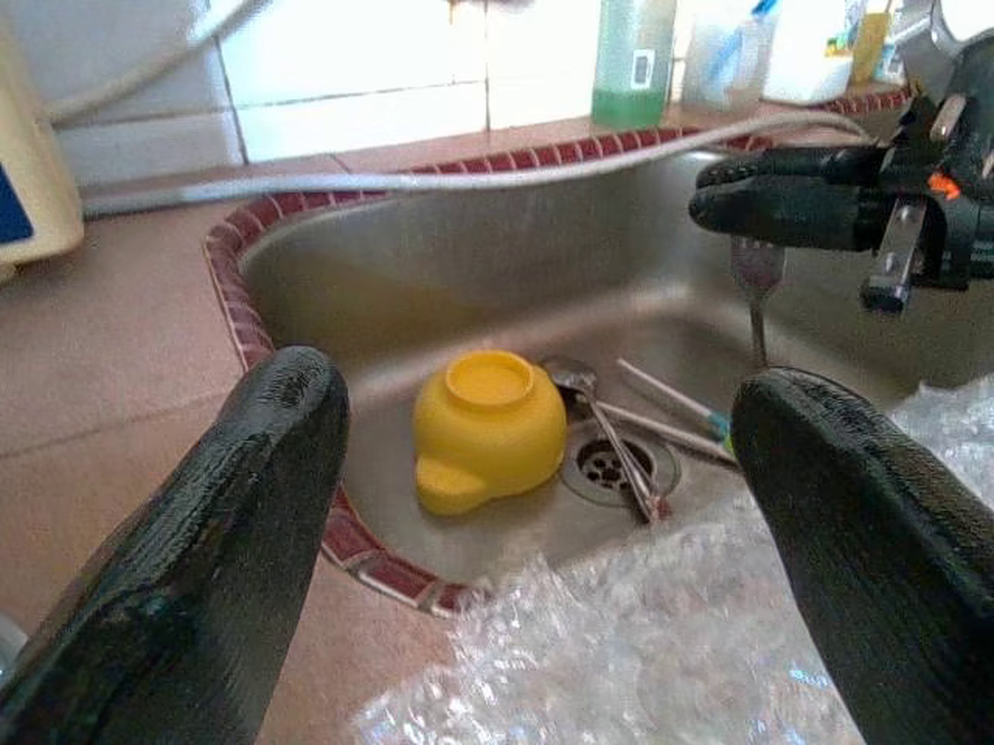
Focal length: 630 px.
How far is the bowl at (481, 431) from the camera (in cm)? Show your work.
Actual size: about 9.9 cm
Edge pixels: (415, 435), (566, 427)
Apparent size = sqrt((566 - 415)^2 + (435 - 427)^2) = 151 px
Distance = focal length * actual size / apparent size = 630 * 9.9 / 151 = 41.3 cm
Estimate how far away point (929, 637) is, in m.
0.062
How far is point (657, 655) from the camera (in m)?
0.111
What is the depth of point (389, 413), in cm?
44.1
